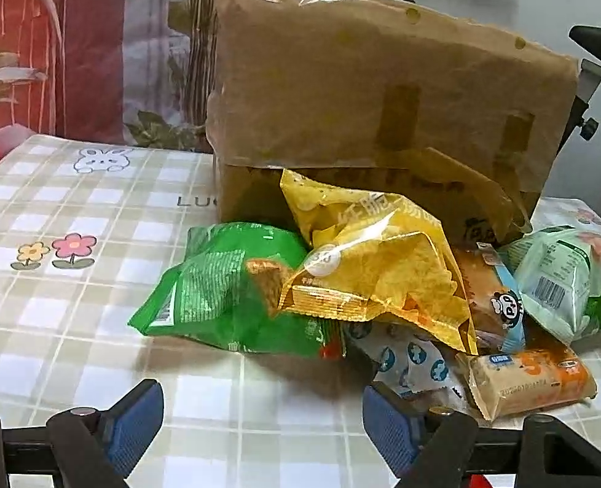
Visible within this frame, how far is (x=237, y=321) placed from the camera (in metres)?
0.28

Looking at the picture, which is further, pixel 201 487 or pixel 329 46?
pixel 329 46

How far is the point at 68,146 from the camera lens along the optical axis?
0.56 metres

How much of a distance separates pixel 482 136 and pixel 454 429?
306 mm

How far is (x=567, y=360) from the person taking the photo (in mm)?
307

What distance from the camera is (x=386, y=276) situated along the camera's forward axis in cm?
25.8

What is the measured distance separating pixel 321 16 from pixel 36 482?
32.8 cm

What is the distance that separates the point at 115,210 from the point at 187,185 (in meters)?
0.09

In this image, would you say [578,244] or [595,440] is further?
[578,244]

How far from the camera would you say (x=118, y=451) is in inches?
3.86

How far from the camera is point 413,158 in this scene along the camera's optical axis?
0.32 m

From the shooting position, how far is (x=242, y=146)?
0.32 metres

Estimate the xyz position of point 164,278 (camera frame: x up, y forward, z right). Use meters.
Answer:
(-0.022, 0.290, -0.088)

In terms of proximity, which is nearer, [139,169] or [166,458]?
[166,458]

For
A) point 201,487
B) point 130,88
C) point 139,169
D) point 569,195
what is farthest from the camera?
point 569,195

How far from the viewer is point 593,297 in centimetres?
32.8

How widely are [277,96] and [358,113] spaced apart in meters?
0.06

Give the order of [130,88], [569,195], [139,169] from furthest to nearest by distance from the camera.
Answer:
1. [569,195]
2. [130,88]
3. [139,169]

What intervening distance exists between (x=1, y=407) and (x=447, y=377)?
0.994ft

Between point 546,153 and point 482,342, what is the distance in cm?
18.7

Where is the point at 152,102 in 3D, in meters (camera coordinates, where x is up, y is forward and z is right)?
(0.253, 0.754, -0.254)

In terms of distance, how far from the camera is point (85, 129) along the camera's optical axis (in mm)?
665

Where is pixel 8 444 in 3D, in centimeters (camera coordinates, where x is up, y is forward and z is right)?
(-4.1, 7.5, -6.1)
